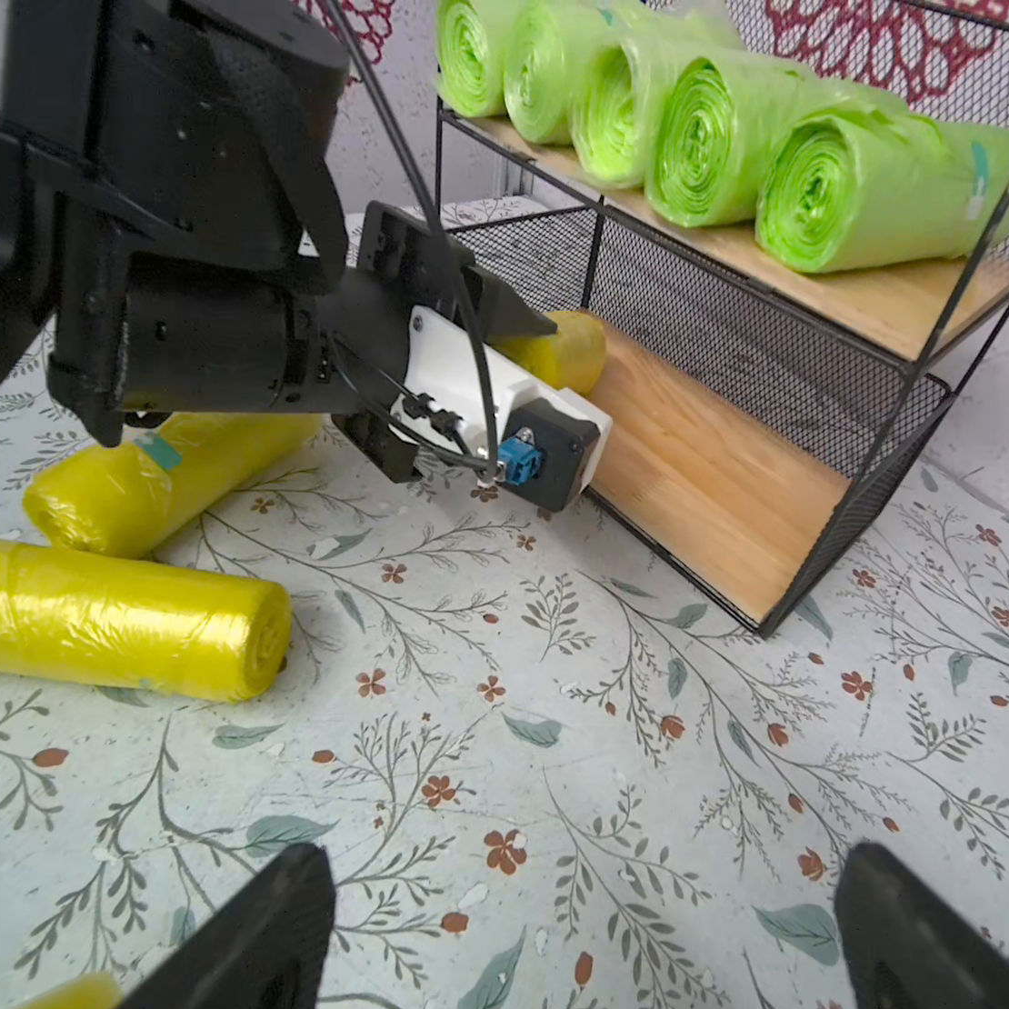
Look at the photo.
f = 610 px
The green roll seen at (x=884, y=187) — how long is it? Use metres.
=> 0.103
